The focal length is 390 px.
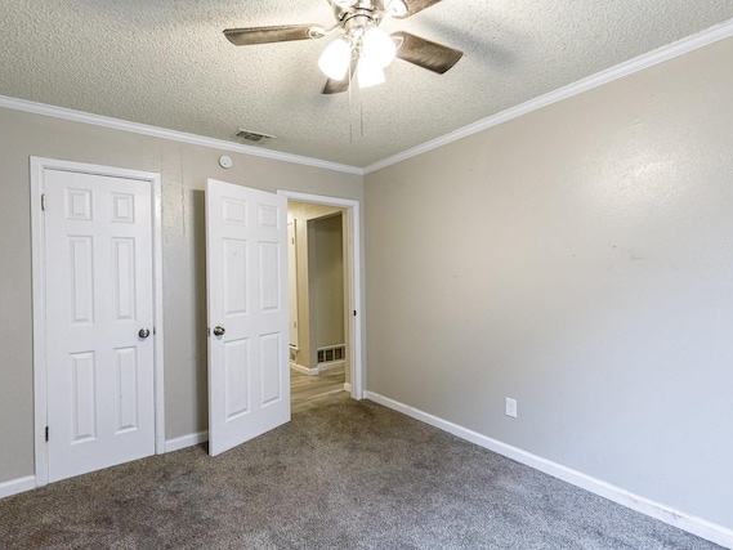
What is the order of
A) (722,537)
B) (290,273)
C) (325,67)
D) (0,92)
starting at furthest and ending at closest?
(290,273), (0,92), (722,537), (325,67)

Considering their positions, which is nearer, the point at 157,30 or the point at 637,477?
the point at 157,30

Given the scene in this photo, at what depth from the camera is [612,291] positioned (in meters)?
2.19

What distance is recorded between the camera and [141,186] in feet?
9.01

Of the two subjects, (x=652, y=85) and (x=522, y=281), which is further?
(x=522, y=281)

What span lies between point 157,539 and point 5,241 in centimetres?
192

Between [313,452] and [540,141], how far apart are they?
2633 millimetres

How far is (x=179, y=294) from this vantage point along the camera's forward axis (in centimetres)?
290

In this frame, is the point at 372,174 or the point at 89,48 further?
the point at 372,174

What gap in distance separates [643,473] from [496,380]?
932mm

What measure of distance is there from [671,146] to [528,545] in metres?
2.07

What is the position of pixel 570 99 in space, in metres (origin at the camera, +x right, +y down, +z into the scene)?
(1.22, -1.05, 2.35)

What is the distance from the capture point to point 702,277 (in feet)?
6.19

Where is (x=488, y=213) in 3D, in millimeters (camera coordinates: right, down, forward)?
(881, -447, 2822)

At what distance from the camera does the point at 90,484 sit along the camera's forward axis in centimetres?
238

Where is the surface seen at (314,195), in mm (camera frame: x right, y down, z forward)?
(-490, -754, 3657)

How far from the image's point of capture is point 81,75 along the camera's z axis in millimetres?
2043

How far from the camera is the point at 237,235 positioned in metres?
2.98

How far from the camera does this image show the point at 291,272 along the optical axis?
17.8 feet

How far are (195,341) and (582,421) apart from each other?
2.71 metres

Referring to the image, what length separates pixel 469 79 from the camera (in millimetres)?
2189

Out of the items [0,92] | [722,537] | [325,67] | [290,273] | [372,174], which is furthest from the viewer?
[290,273]

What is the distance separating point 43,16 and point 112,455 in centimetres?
256
